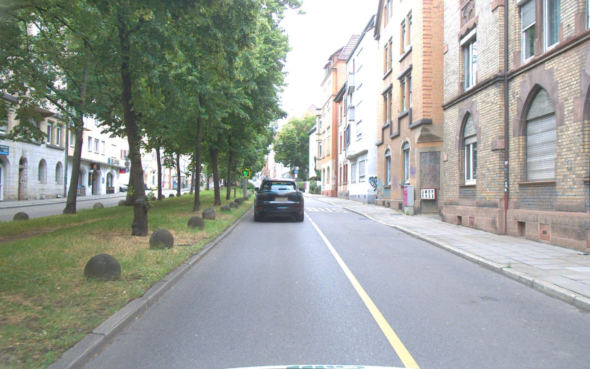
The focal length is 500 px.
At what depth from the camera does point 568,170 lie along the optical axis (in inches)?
471

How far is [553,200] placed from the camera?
12656 mm

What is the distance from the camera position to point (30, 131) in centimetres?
1418

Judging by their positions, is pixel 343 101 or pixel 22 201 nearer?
pixel 22 201

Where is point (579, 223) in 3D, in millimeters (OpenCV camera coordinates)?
(6435, 919, 11402)

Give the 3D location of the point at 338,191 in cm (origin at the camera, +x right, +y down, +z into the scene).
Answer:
(441, 108, 5694)

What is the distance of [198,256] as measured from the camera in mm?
9579

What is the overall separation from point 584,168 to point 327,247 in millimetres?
6162

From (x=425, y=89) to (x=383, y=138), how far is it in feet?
28.0

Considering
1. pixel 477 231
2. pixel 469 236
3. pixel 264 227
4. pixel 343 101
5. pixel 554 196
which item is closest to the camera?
pixel 554 196

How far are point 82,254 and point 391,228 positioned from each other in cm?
1181

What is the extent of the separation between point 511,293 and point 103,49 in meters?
10.1

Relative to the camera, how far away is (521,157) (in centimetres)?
1441

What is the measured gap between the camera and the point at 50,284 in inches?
260

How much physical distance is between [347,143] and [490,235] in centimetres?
3063

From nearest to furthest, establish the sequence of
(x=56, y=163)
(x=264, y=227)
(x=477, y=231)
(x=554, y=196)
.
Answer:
(x=554, y=196), (x=477, y=231), (x=264, y=227), (x=56, y=163)

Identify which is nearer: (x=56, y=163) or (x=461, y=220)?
(x=461, y=220)

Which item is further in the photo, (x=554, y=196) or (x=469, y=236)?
(x=469, y=236)

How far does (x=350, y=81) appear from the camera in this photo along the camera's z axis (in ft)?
135

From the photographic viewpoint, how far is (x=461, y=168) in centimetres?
1851

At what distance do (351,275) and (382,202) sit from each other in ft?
78.6

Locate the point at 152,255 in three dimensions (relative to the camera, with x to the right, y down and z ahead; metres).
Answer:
(-2.56, 1.24, 8.64)

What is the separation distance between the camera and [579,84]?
37.9ft
